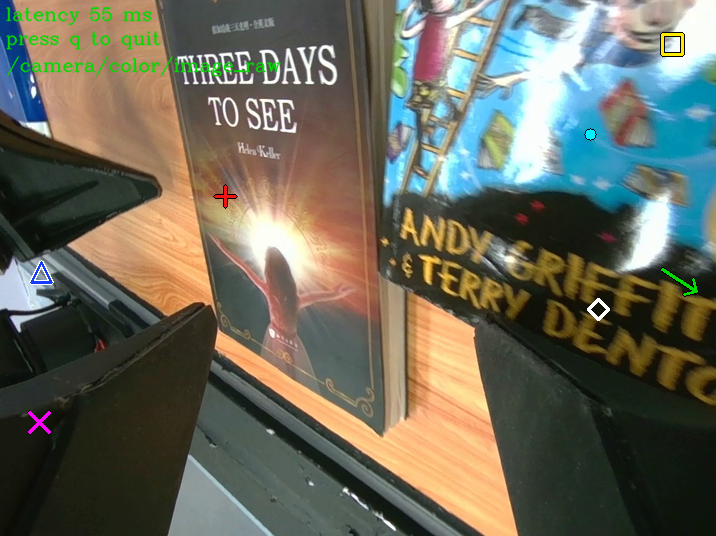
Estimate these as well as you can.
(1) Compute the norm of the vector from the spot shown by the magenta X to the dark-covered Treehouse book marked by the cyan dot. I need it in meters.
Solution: approximately 0.123 m
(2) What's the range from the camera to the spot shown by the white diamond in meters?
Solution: approximately 0.126 m
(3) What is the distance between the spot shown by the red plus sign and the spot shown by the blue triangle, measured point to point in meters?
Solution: approximately 0.515 m
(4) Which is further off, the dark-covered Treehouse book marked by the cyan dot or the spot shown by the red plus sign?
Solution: the spot shown by the red plus sign
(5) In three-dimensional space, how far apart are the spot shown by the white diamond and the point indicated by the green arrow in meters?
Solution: approximately 0.022 m
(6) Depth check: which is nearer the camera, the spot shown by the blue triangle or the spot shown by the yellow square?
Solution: the spot shown by the yellow square
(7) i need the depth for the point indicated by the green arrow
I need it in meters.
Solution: approximately 0.110 m
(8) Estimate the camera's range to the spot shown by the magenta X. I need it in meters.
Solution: approximately 0.067 m
